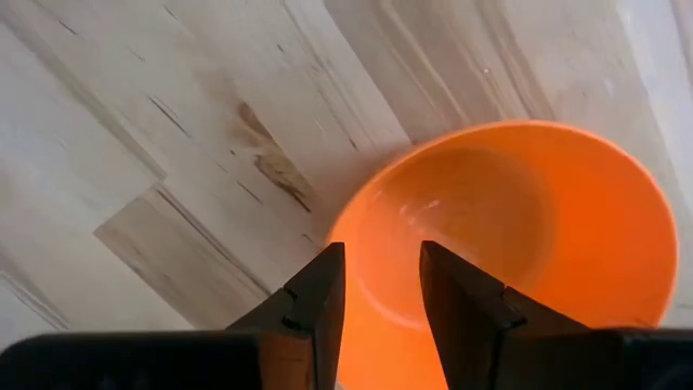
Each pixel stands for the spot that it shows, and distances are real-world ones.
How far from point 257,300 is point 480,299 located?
4.83 inches

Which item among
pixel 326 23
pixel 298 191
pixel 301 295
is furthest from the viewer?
pixel 298 191

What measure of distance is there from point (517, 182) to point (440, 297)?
8.6 centimetres

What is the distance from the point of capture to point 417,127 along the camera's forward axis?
0.140 metres

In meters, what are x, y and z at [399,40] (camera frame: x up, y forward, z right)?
(0.058, 0.129, 0.017)

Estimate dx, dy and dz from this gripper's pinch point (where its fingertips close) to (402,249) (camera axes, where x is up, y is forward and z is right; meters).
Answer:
(-0.005, 0.049, 0.012)

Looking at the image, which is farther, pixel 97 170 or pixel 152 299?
pixel 152 299

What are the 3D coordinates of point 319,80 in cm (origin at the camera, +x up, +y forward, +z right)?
(4.4, 13.2, -1.3)

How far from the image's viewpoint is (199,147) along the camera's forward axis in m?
0.139

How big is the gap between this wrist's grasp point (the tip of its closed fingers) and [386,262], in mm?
51

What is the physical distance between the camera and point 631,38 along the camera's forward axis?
13.2cm

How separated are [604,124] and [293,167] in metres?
0.129

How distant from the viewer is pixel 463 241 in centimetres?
15.8

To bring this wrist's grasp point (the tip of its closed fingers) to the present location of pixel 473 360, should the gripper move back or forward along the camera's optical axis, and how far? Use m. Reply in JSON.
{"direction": "back", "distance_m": 0.041}

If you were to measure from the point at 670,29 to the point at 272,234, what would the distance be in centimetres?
17.6

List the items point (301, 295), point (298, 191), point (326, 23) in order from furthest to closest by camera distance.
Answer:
point (298, 191)
point (326, 23)
point (301, 295)

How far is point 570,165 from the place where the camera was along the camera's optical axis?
0.137 metres

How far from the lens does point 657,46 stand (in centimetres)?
13.3

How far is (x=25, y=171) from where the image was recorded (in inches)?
5.47

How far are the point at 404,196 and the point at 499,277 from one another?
0.208 feet

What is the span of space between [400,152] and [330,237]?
0.046m

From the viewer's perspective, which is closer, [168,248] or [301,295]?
[301,295]

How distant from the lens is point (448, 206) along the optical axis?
0.498 ft

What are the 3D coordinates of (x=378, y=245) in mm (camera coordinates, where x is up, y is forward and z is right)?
(-21, 156, 11)

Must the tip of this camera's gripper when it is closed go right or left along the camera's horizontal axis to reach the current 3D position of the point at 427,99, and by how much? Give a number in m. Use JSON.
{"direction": "right", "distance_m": 0.018}

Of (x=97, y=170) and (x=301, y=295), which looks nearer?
(x=301, y=295)

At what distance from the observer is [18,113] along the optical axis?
0.132 metres
